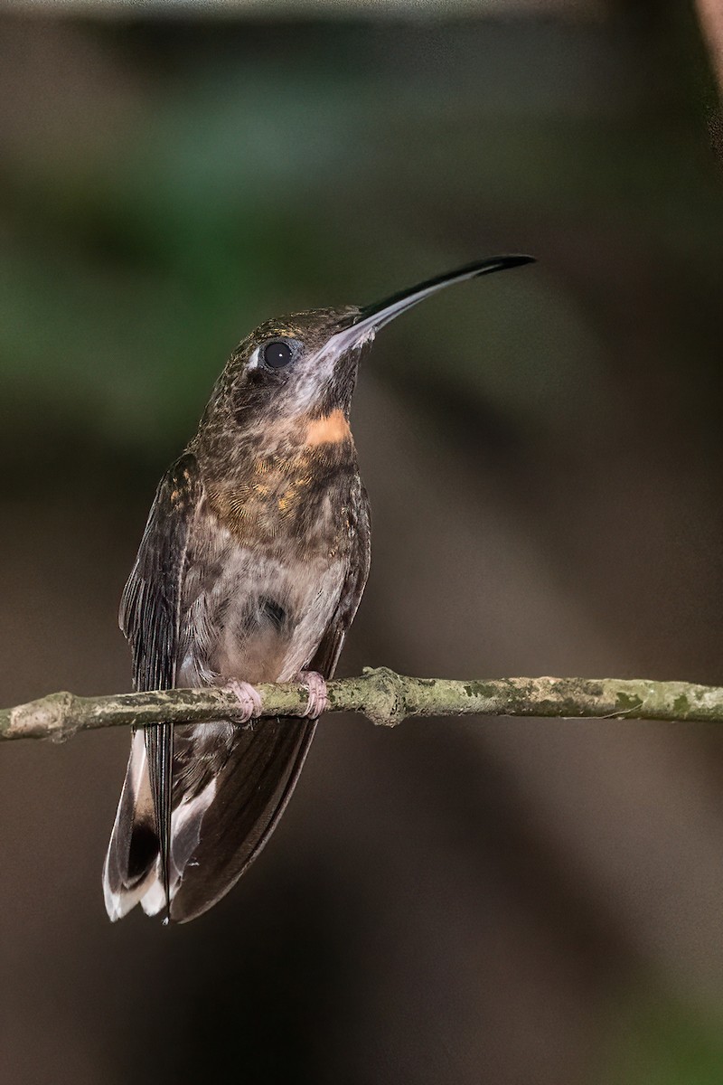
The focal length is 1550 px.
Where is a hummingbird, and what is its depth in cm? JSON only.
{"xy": [244, 602], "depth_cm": 22.7}
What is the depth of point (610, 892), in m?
0.247
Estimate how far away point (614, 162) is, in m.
0.250
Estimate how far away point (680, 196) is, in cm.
24.6
